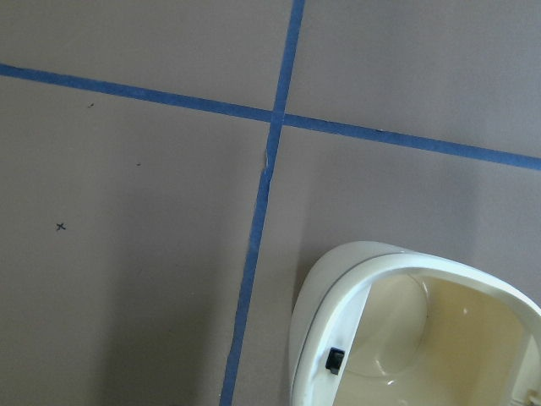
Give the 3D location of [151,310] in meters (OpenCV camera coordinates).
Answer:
(-0.104, 0.095, 0.341)

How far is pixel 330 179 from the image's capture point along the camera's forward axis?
1.118ft

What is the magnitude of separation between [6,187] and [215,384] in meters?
0.250

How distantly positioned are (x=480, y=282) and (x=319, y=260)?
143 mm

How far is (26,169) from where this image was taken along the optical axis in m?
0.340

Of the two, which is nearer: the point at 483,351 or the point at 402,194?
the point at 483,351

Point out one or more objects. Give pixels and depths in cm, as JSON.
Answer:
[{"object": "cream bowl", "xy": [423, 330], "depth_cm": 33.3}]

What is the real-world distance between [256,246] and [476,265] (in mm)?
193

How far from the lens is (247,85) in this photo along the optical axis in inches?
13.38

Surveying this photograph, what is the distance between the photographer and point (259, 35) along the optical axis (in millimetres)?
340

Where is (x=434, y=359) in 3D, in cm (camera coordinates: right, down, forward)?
(13.4, 13.0, 32.1)

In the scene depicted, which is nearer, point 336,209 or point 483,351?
point 483,351

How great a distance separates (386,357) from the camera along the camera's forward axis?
0.334 metres

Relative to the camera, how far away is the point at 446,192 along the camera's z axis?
0.341m

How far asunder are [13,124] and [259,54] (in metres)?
0.223

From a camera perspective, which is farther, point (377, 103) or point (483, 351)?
point (377, 103)

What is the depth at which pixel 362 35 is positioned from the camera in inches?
13.40

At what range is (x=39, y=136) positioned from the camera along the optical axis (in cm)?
34.0
